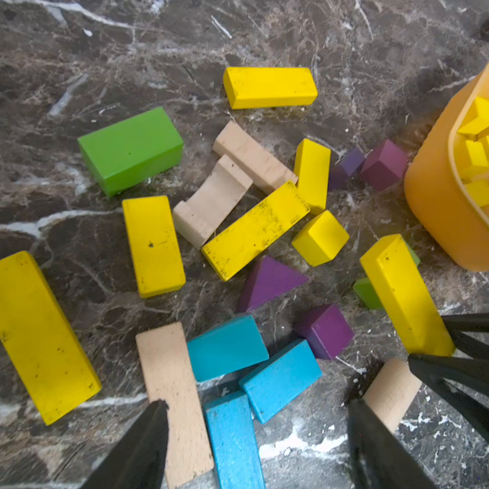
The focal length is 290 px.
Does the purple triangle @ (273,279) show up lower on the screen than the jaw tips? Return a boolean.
false
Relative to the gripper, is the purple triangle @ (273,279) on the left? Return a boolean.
false
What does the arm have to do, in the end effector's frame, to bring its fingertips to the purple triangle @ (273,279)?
12 mm right; 21 mm down; 115 mm forward
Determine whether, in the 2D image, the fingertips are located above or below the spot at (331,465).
above
